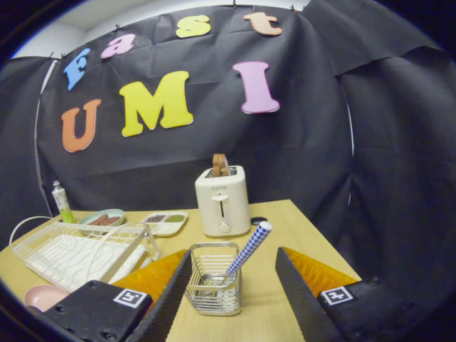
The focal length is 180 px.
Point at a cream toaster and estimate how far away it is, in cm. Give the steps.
Position in the image: (222, 194)
Edge pixels: (198, 205), (247, 198)
Size in pixels = sqrt((247 - 198)^2 + (205 - 198)^2) = 49 px
Actual size ≈ 11.2 cm
Distance = focal length * actual size / size in pixels = 180 * 11.2 / 49 = 41.1 cm
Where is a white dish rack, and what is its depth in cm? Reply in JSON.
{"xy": [93, 254], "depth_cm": 31.1}
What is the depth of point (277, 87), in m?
0.661
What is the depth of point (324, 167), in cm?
74.3
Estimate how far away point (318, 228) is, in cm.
81.0
